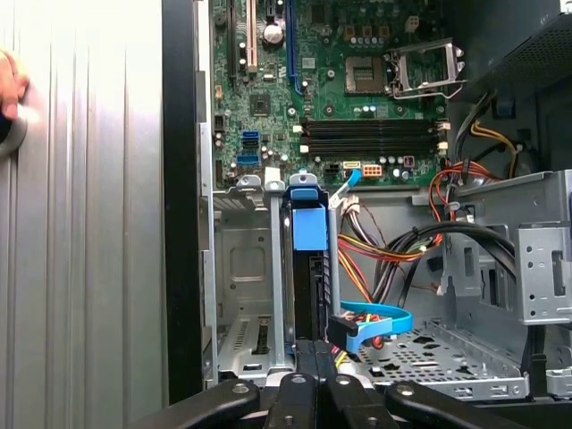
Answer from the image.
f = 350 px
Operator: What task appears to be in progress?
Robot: Assembling or disassembling a desktop computer
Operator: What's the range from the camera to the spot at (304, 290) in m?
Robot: 0.225
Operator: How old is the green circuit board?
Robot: The age of the green circuit board cannot be determined from the photo.
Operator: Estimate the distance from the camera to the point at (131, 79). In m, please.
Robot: 0.380
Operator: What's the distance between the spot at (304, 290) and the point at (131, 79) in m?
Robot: 0.308
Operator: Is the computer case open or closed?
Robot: The computer case is open, with its interior exposed.
